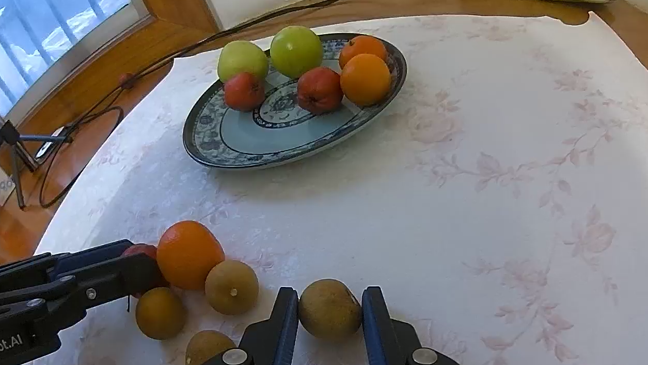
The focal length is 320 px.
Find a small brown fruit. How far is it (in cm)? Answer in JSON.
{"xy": [329, 309], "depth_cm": 11.3}
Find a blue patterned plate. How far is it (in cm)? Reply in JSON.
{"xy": [220, 137], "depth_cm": 22.6}
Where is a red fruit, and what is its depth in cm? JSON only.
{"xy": [318, 88], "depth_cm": 18.9}
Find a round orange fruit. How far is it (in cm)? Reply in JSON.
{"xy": [189, 251], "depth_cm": 13.7}
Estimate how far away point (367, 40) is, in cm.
20.3
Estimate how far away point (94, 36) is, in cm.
46.4
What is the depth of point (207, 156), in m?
0.20
